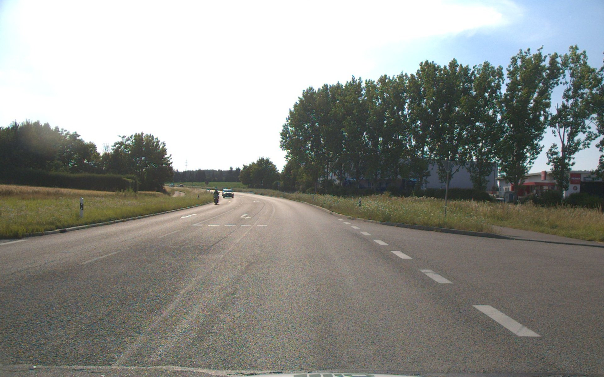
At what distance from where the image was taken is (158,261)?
1091 centimetres

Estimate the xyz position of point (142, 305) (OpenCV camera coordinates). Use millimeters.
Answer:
(-2188, 1530, 6762)

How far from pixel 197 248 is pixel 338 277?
5.55 metres

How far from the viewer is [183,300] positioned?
23.5ft

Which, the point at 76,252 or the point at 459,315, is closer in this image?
the point at 459,315

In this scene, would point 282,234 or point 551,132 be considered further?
point 551,132

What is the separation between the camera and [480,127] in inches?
2368

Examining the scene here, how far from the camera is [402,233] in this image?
1880 cm

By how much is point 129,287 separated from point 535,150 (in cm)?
5965

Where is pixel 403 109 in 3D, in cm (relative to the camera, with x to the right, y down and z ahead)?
(1473, -1106, 7736)

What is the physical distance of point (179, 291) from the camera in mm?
7864

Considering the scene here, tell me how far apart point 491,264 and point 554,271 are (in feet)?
4.19

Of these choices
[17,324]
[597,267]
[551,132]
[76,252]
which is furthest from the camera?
[551,132]

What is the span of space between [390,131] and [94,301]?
70179 mm

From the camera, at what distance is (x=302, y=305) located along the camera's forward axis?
692 cm

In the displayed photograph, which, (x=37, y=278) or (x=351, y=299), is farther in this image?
(x=37, y=278)

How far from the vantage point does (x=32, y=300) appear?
7018 mm

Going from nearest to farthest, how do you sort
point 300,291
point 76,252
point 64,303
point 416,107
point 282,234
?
point 64,303 < point 300,291 < point 76,252 < point 282,234 < point 416,107

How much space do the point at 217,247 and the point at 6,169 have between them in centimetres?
5707

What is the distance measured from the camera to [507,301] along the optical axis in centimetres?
727

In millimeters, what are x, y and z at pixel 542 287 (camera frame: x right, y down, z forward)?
(3889, 1614, 8398)

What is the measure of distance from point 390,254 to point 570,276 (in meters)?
4.06

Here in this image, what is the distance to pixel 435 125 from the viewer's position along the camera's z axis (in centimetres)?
6880
